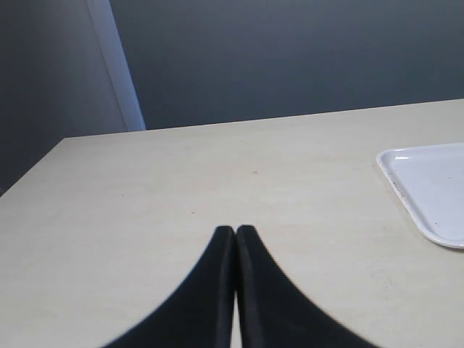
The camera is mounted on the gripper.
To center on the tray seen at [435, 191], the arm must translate right.
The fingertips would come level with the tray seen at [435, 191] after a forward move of 294 mm.
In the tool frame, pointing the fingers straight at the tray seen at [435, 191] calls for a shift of 247 mm right and 120 mm down.
